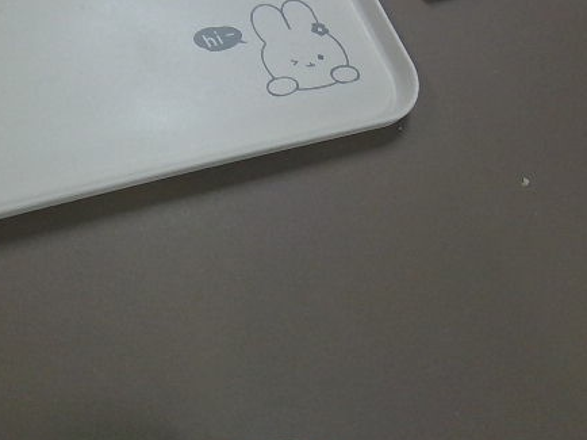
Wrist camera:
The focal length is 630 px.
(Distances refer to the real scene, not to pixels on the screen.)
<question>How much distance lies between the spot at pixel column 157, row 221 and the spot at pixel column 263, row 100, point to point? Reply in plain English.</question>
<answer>A string stretched from the spot at pixel column 157, row 221 to the spot at pixel column 263, row 100 would measure 9.2 centimeters.</answer>
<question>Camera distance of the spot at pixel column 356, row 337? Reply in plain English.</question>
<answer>The spot at pixel column 356, row 337 has a depth from the camera of 30.1 centimeters.</answer>
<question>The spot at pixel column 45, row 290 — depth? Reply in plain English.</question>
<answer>Looking through the camera, the spot at pixel column 45, row 290 is about 26.8 centimeters away.</answer>
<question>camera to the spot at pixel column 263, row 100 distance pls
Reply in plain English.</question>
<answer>The spot at pixel column 263, row 100 sits 34.1 centimeters from the camera.</answer>
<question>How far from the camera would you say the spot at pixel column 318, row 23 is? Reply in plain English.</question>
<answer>The distance between the lens and the spot at pixel column 318, row 23 is 37.6 centimeters.</answer>
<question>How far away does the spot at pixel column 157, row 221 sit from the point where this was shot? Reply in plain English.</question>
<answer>The spot at pixel column 157, row 221 is at a depth of 29.6 centimeters.</answer>
